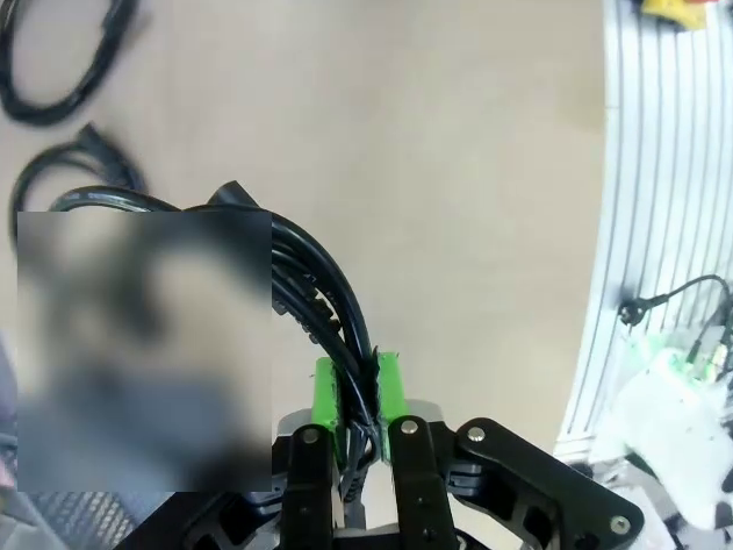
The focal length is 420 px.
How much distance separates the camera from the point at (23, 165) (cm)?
roughly 27.2 cm
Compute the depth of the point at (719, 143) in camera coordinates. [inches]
roughly 15.6 in
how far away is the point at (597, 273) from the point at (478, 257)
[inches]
roughly 10.1 in
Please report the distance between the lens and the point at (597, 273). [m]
roughly 0.467 m
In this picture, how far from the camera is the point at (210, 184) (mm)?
roughly 286 mm
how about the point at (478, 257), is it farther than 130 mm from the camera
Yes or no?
yes
